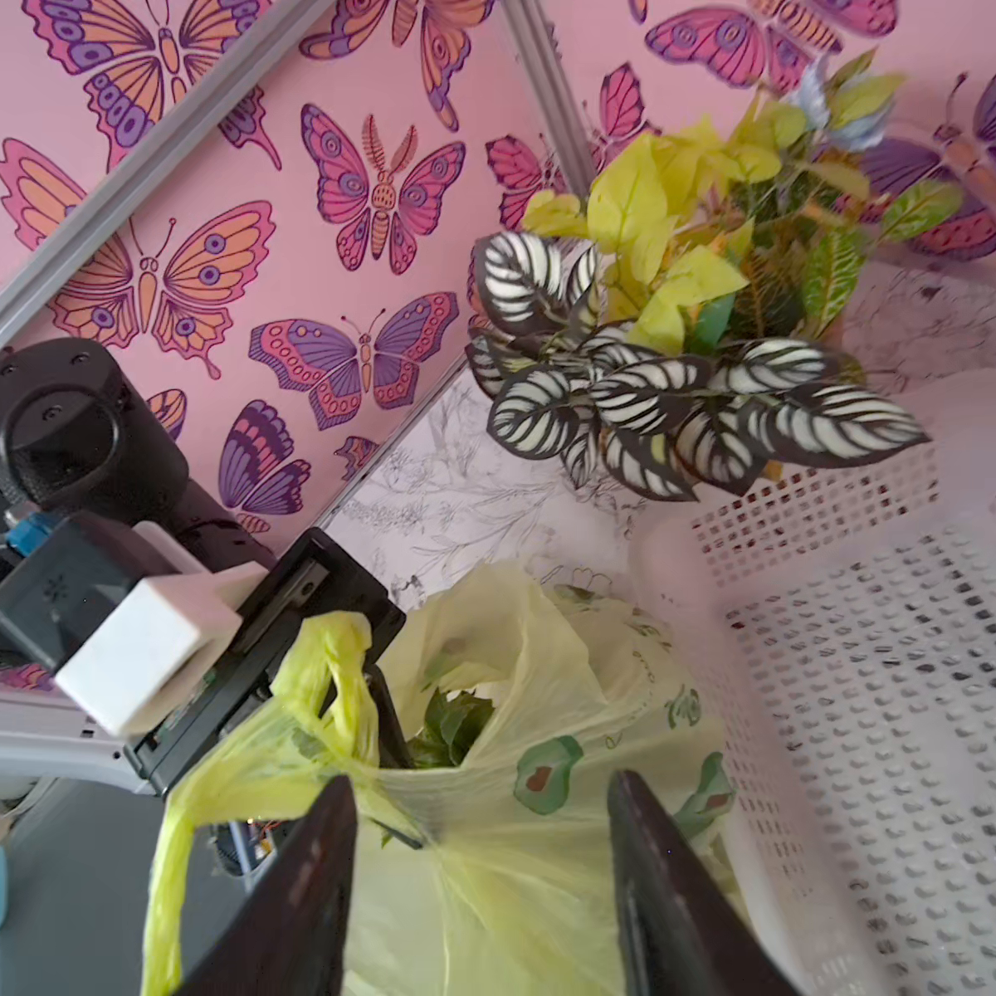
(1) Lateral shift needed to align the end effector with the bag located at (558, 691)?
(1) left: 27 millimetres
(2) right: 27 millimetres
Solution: (2) right: 27 millimetres
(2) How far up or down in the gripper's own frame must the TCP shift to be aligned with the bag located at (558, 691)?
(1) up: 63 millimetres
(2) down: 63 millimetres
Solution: (2) down: 63 millimetres
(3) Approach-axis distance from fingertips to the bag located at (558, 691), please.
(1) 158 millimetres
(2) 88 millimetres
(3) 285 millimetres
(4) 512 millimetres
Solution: (2) 88 millimetres
